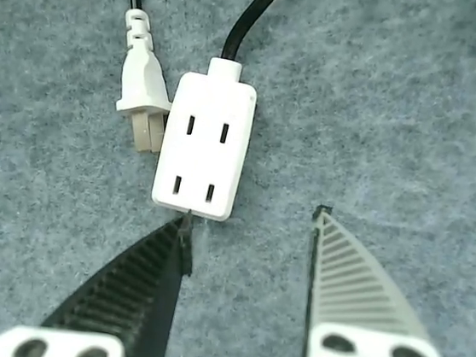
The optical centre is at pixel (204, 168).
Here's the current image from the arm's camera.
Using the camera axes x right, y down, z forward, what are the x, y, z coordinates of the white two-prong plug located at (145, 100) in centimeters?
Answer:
(-2.0, -2.3, 13.3)
